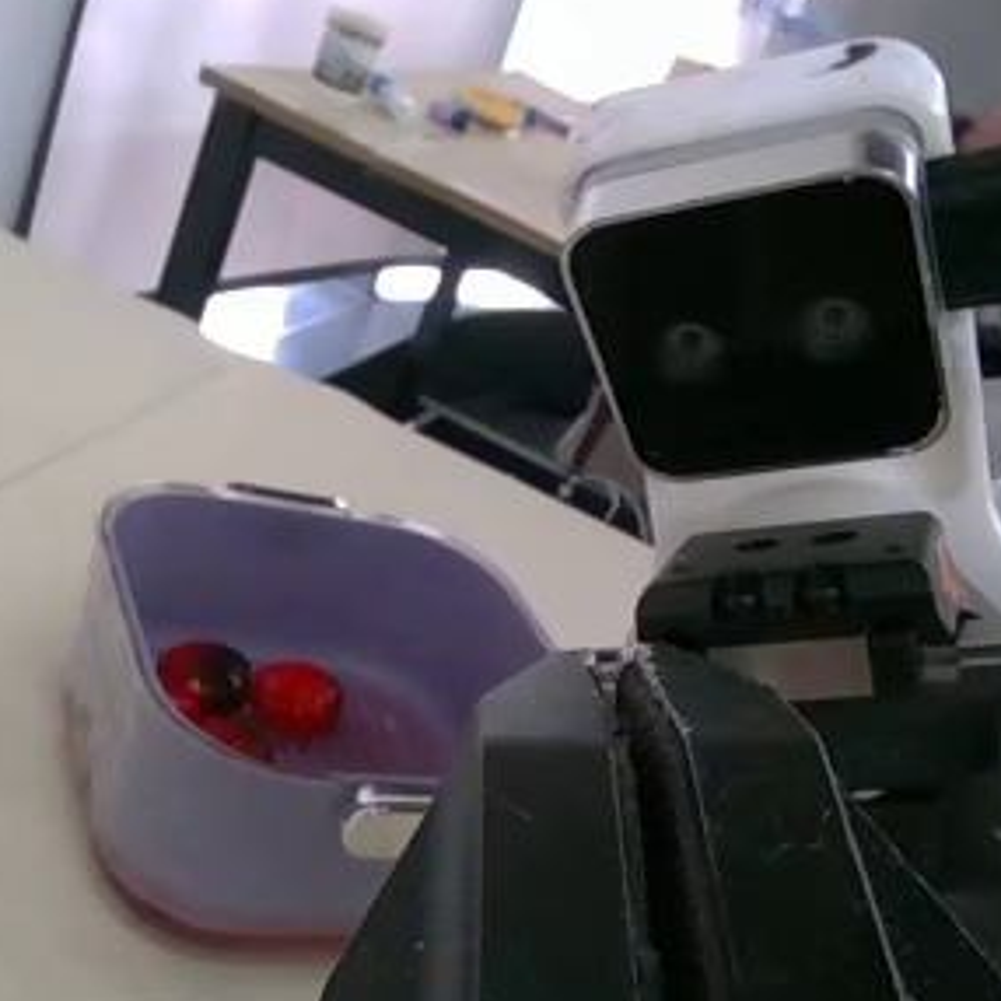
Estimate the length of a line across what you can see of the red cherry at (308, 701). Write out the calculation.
Actual span ≈ 2.9 cm
Opposite edges: (253, 701), (341, 701)
Span in the image = 341 - 253 = 88 px
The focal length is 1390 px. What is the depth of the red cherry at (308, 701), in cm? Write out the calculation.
Depth = focal length · actual span / span in the image = 1390 · 2.9 / 88 = 45.8 cm
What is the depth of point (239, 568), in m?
0.478
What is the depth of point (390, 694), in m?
0.499
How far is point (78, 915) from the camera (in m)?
0.372
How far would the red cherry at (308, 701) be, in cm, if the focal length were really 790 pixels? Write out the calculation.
Depth = focal length · actual span / span in the image = 790 · 2.9 / 88 = 26.0 cm
